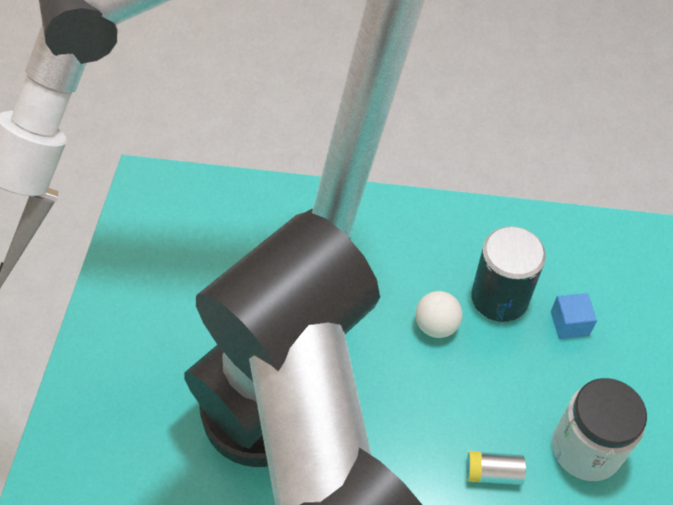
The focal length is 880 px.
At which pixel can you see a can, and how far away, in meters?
(507, 273), 1.008 meters

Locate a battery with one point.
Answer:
[496, 467]

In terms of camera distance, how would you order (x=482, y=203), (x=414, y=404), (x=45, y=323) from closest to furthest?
(x=414, y=404), (x=482, y=203), (x=45, y=323)

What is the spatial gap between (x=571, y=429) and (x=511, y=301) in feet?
0.600

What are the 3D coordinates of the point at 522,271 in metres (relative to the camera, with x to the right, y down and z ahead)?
(0.214, 0.022, 1.008)

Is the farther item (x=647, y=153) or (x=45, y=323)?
(x=647, y=153)

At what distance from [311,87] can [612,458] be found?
1773 millimetres

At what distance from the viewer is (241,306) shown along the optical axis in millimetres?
673

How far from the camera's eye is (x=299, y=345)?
681 mm

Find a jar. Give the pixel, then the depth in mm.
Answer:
[599,429], 902 mm

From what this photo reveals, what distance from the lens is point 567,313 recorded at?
3.474ft

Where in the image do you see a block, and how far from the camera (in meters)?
(573, 316), 1.057 meters

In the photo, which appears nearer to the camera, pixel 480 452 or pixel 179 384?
pixel 480 452

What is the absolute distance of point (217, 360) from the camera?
0.906 m

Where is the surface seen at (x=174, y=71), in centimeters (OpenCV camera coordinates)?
(-47.1, -52.4, 254.1)

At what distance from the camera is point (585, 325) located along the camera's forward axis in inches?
41.77

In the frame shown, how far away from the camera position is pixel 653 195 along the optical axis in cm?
230.4

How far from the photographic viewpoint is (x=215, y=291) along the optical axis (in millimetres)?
690

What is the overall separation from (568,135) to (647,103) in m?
0.274

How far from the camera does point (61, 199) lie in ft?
7.473

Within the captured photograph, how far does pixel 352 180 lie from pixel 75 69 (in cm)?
29.1
